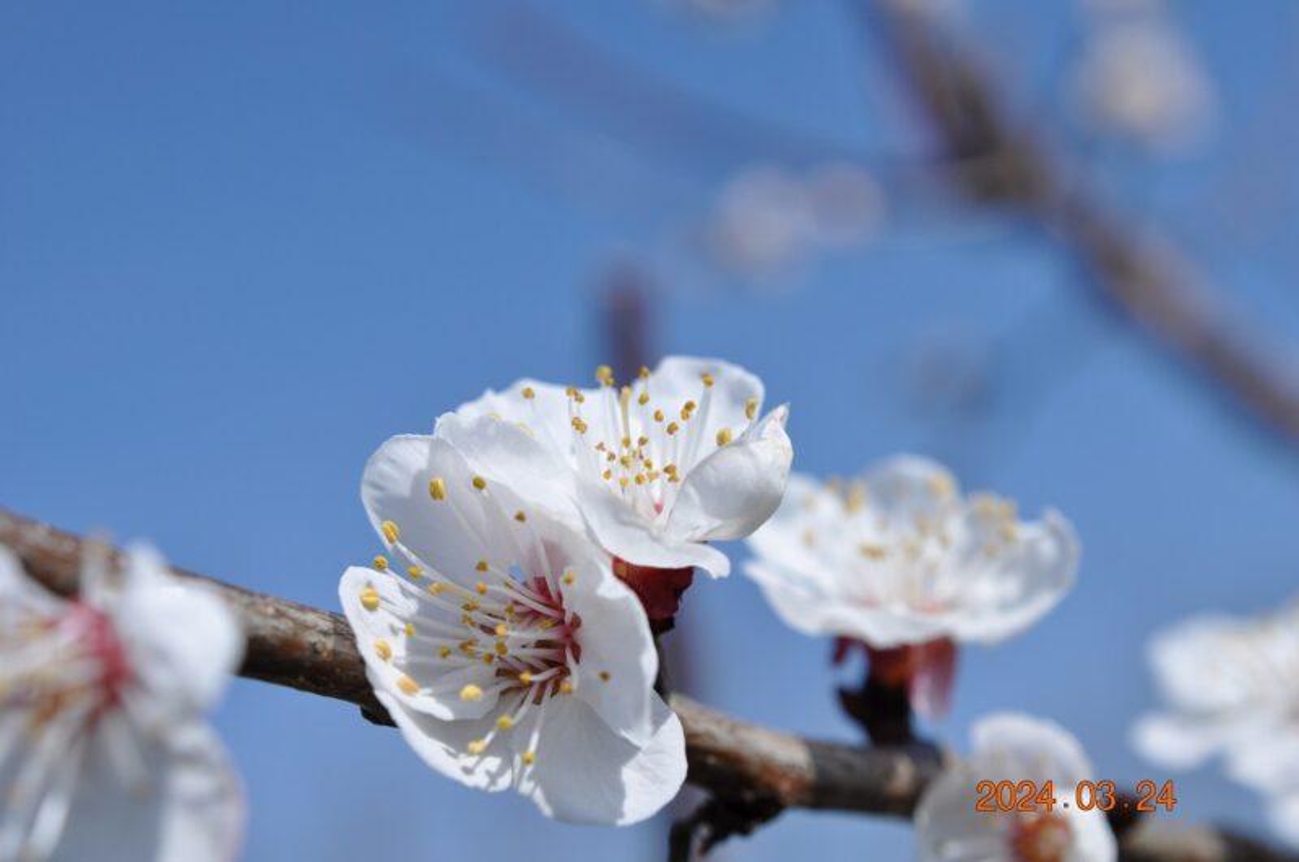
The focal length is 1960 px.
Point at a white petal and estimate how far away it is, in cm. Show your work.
Location: (614, 651)
Opposite edges: (588, 555), (637, 744)
Size in the image = √((637 - 588)² + (744 - 555)²) = 195 px
Actual size ≈ 1.1 cm
Distance from the camera = focal length · actual size / size in the image = 1960 · 1.1 / 195 = 11.1 cm
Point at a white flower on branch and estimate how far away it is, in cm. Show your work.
Location: (509, 642)
Opposite edges: (369, 463), (642, 817)
Size in the image = √((642 - 369)² + (817 - 463)²) = 447 px
Actual size ≈ 2.7 cm
Distance from the camera = focal length · actual size / size in the image = 1960 · 2.7 / 447 = 11.8 cm
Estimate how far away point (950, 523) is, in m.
0.162
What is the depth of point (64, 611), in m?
0.098
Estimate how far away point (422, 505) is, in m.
0.120
